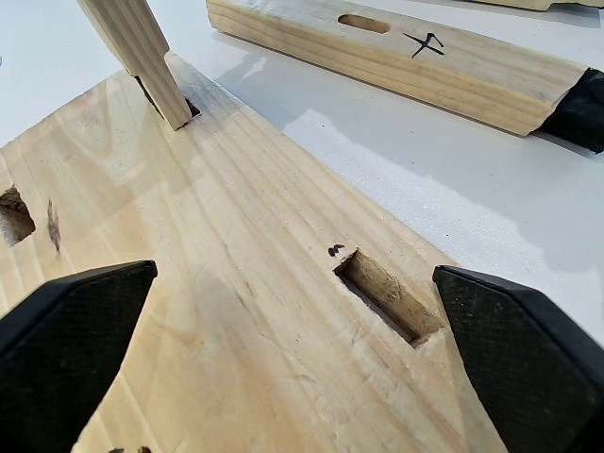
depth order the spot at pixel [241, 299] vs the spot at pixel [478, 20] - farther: The spot at pixel [478, 20]
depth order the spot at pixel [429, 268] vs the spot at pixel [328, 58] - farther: The spot at pixel [328, 58]
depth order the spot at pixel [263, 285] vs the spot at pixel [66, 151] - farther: The spot at pixel [66, 151]
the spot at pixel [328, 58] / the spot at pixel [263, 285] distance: 0.148 metres
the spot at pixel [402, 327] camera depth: 0.108 metres
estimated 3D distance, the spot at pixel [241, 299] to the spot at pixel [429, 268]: 0.067 metres
